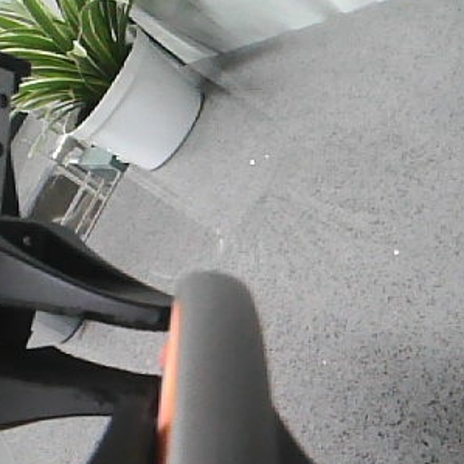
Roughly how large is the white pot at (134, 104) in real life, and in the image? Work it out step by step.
Physical size ≈ 15.3 cm
Edges: (116, 155), (176, 61)
Size in the image = √((176 - 116)² + (155 - 61)²) = 112 px
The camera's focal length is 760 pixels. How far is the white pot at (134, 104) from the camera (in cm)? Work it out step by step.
Depth = focal length · physical size / size in the image = 760 · 15.3 / 112 = 103.8 cm
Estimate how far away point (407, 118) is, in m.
0.628
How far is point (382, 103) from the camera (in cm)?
67.5
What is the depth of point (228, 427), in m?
0.070
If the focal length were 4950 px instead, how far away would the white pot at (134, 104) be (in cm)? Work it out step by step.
Depth = focal length · physical size / size in the image = 4950 · 15.3 / 112 = 676.2 cm
